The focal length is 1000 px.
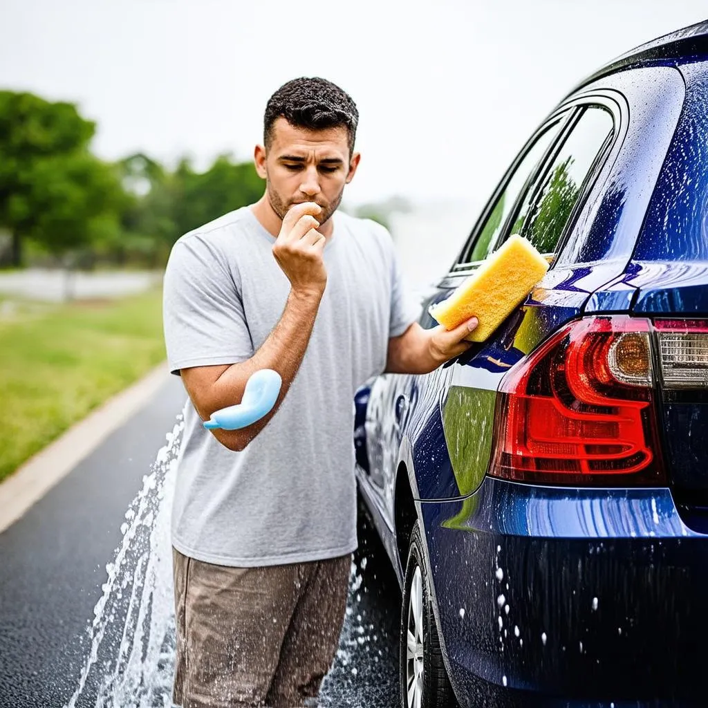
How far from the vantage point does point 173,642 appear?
3.79m

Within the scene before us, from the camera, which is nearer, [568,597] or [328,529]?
[568,597]

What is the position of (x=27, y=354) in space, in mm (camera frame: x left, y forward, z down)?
(5260, 16062, 6)

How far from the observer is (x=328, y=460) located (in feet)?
8.24

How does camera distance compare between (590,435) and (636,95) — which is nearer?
(590,435)

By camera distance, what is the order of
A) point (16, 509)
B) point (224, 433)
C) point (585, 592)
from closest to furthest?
point (585, 592) < point (224, 433) < point (16, 509)

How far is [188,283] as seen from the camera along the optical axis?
7.54 ft

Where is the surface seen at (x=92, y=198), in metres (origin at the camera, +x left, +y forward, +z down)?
(12.36, 47.25, -7.38)

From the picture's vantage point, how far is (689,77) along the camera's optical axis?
212cm

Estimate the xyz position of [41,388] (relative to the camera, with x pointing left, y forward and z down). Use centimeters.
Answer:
(363, 1162, 41)

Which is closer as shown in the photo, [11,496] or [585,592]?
[585,592]

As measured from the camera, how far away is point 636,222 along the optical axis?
195 centimetres

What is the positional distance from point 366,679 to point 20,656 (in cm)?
132

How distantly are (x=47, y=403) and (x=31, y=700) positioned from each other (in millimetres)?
7266

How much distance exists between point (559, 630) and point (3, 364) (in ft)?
45.5

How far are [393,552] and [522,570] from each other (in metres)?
1.37

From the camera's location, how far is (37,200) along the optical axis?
4850cm

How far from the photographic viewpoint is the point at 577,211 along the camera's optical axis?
7.13ft

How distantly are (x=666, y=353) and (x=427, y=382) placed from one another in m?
0.93

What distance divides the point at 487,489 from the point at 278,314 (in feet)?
2.35

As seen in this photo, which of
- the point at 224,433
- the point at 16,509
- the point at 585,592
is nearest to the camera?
the point at 585,592

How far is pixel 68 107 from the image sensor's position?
5547 cm

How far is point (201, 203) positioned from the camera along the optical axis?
7488 cm
